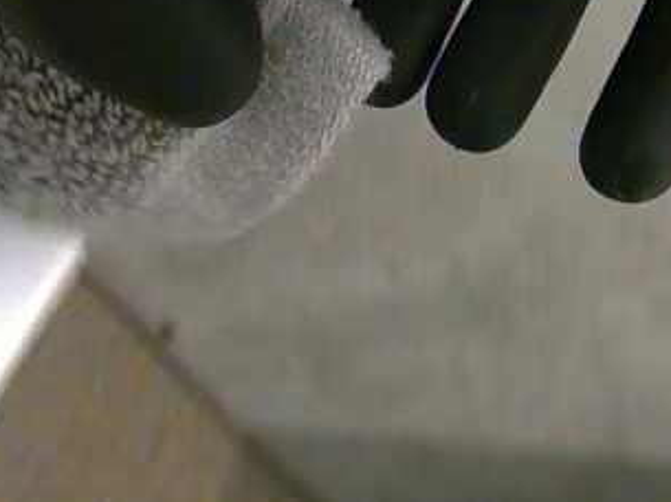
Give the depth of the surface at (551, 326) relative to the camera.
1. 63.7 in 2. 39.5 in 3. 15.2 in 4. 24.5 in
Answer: 2
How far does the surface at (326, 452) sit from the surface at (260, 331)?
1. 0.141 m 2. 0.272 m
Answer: 2
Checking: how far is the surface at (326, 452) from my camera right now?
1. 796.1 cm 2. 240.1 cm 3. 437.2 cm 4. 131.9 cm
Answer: 4
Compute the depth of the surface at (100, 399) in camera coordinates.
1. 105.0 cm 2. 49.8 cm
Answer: 1
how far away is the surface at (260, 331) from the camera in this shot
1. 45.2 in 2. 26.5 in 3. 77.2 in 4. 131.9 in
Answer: 1
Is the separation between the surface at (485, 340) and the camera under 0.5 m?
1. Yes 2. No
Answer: 2
